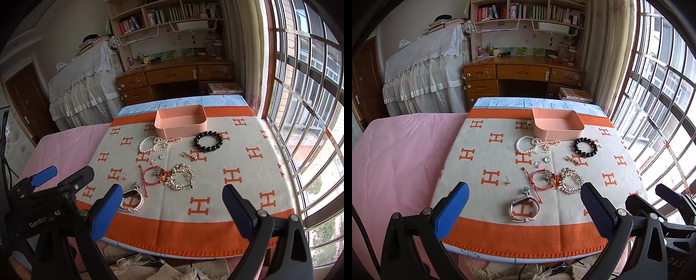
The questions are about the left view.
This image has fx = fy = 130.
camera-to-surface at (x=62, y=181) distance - 0.091 m
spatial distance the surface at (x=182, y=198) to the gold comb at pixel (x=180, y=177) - 0.059 m
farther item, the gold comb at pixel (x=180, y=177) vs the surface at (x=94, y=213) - the gold comb at pixel (x=180, y=177)
